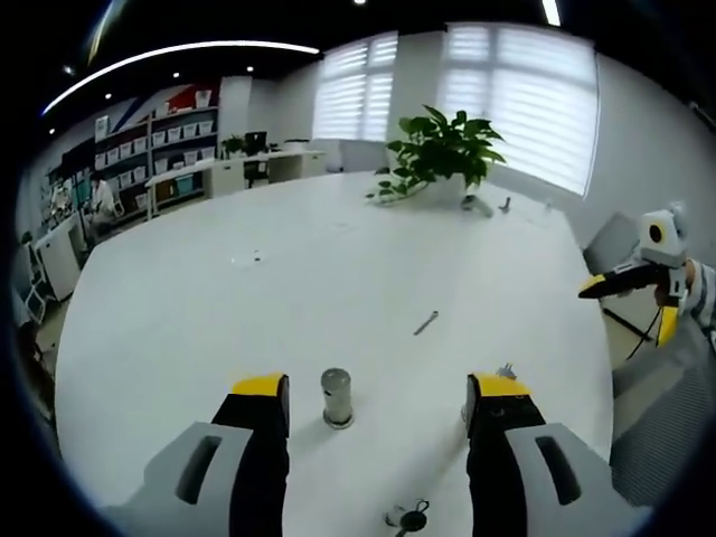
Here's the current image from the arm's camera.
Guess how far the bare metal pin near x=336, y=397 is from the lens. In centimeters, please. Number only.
14.0
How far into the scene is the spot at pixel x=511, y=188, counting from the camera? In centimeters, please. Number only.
195.9
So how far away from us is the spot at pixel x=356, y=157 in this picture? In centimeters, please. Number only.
126.0
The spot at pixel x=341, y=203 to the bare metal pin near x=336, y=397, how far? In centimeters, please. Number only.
63.4
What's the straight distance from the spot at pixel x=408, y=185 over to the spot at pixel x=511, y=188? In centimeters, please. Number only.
184.8
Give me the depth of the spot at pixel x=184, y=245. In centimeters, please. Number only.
39.8
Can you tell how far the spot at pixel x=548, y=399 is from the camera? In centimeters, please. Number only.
18.4
